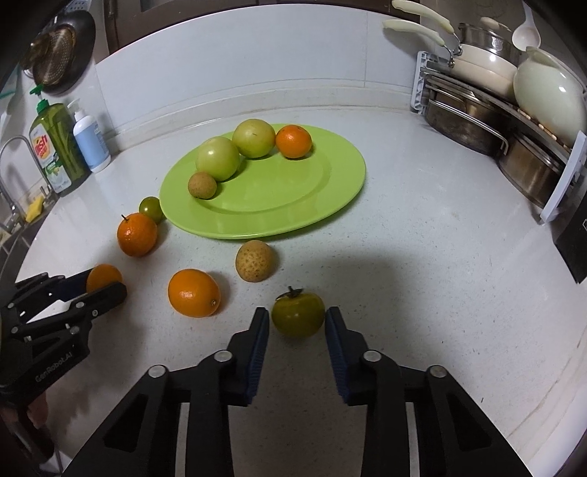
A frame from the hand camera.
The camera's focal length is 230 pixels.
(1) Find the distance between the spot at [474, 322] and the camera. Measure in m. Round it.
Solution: 0.12
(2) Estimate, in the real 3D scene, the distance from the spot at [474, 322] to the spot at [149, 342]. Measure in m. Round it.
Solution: 0.23
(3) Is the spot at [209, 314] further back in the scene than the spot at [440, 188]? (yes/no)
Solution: No
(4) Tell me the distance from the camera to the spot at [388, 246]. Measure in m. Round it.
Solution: 0.17
